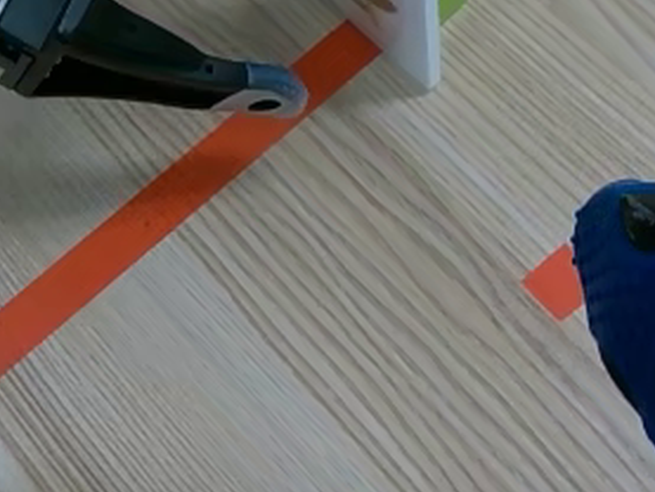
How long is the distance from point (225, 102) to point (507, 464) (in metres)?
0.144

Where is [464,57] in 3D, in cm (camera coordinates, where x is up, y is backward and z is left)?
(6.9, -33.7, -5.1)

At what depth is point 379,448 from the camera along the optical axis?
0.302 m

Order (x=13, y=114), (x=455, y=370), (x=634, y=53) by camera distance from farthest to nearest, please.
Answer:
(x=13, y=114)
(x=634, y=53)
(x=455, y=370)

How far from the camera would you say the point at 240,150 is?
1.108 feet

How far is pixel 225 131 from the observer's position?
0.341 metres

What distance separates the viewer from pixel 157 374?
1.045 ft

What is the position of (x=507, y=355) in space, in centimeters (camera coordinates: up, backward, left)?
(-3.6, -30.5, -5.9)

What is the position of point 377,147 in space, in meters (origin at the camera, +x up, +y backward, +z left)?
(0.035, -0.331, -0.018)

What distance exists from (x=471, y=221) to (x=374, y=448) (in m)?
0.083

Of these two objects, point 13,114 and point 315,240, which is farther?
point 13,114

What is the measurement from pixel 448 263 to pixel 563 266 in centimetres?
3.9

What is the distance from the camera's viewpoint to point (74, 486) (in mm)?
312

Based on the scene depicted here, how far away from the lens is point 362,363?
31.0 cm

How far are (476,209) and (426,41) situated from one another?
0.198 ft

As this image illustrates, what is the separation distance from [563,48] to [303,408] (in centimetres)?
15.9

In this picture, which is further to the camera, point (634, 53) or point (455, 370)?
point (634, 53)

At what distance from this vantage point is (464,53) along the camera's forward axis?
1.107 feet

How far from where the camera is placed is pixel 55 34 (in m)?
0.241

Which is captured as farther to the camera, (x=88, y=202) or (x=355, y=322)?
(x=88, y=202)

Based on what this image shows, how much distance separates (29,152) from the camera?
34.9cm

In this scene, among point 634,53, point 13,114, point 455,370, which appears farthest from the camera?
point 13,114

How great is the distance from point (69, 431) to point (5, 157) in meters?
0.107
